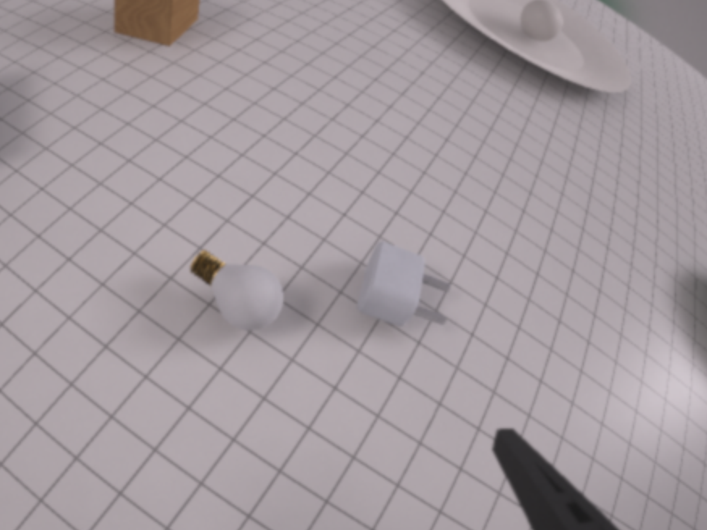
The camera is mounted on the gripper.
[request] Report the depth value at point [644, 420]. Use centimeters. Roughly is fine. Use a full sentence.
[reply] Relative to the camera, point [644, 420] sits at a depth of 26cm.
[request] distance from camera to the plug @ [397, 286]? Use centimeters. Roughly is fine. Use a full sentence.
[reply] In this image, the depth of the plug @ [397, 286] is roughly 23cm.
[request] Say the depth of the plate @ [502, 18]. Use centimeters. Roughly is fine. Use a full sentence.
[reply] From where the picture was taken, the plate @ [502, 18] is about 49cm away.
